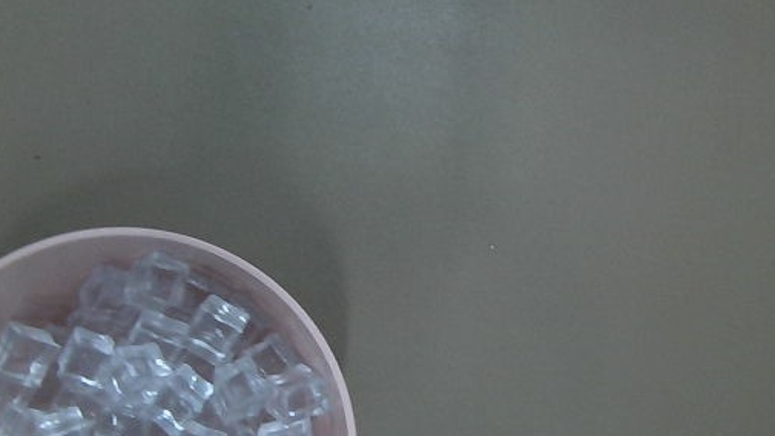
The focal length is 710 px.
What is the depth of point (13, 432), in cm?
32.8
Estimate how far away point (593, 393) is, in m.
0.410
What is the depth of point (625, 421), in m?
0.411
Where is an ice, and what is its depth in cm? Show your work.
Location: (23, 352)
Edge pixels: (8, 377), (36, 329)
Size in pixels = sqrt((36 - 8)^2 + (377 - 329)^2) = 56 px
Physical size: about 2.6 cm
Depth = focal length * physical size / size in pixels = 710 * 2.6 / 56 = 33.0 cm
